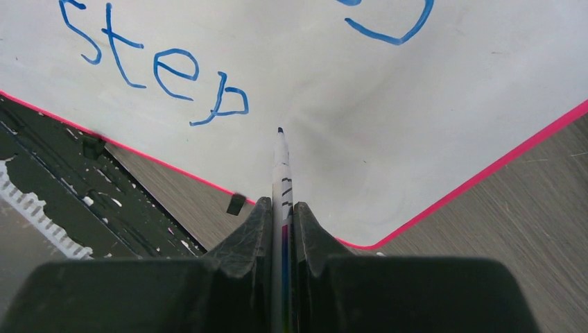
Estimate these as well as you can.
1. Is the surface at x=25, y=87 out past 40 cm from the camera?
no
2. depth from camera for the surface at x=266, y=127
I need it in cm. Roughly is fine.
roughly 21 cm
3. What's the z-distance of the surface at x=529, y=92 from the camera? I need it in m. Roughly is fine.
roughly 0.13 m
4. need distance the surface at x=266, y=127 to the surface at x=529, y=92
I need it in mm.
roughly 149 mm
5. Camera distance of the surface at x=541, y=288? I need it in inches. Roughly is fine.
roughly 14 in
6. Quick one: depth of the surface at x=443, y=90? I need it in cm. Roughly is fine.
roughly 15 cm
